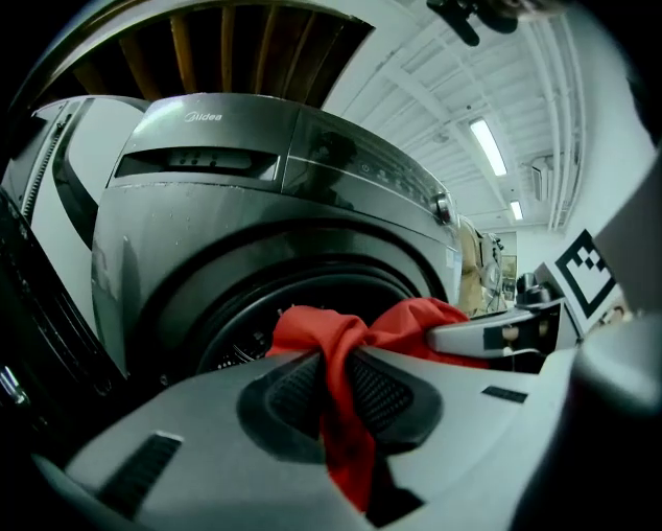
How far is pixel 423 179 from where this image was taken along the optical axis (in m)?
0.219

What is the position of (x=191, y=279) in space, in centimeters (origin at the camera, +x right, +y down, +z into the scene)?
(-11.0, 1.1, 10.0)

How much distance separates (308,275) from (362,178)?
0.120m

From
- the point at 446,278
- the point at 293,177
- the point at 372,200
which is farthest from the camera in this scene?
the point at 446,278

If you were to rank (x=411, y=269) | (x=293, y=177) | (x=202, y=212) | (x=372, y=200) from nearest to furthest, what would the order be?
1. (x=202, y=212)
2. (x=293, y=177)
3. (x=372, y=200)
4. (x=411, y=269)

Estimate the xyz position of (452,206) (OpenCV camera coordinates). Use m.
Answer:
(0.225, -0.110, 0.238)

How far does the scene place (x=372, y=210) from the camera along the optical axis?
163 millimetres

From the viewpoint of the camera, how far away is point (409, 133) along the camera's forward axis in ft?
5.328

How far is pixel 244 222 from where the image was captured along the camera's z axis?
0.372ft

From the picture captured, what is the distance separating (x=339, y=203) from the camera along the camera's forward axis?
14.7 cm

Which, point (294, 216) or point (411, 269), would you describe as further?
point (411, 269)

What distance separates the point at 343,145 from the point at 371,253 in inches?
4.96

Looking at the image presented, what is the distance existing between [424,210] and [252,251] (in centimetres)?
23.3

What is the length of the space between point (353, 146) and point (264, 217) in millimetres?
132

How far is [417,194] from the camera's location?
0.200 metres

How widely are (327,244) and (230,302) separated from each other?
3.94 inches

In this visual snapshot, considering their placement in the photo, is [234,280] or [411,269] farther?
[411,269]

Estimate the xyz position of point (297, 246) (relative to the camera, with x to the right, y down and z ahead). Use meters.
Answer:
(-0.030, -0.017, 0.137)

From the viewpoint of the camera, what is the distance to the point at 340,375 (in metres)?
0.093

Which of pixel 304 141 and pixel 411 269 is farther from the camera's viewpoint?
pixel 411 269

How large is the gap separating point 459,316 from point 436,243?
0.438 ft

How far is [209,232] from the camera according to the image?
0.102m

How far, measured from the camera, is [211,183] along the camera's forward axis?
10.3 cm
